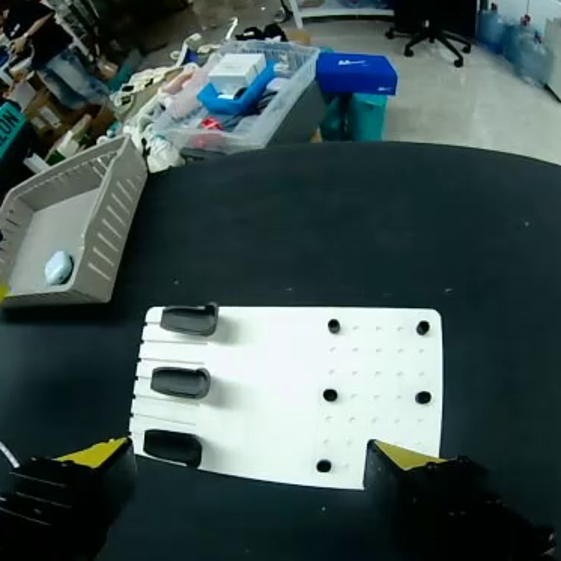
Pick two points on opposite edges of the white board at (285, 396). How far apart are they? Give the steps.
Real size: about 15.8 cm
Endpoints: (284, 482), (288, 307)
Size in pixels = sqrt((288 - 284)^2 + (482 - 307)^2) = 175 px
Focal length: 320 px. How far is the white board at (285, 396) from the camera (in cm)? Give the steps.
Distance = focal length * real size / size in pixels = 320 * 15.8 / 175 = 28.9 cm
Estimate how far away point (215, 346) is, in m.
0.304
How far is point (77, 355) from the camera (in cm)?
36.8
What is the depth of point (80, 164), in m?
0.411
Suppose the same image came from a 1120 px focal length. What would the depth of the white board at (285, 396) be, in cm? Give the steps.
Distance = focal length * real size / size in pixels = 1120 * 15.8 / 175 = 101.1 cm
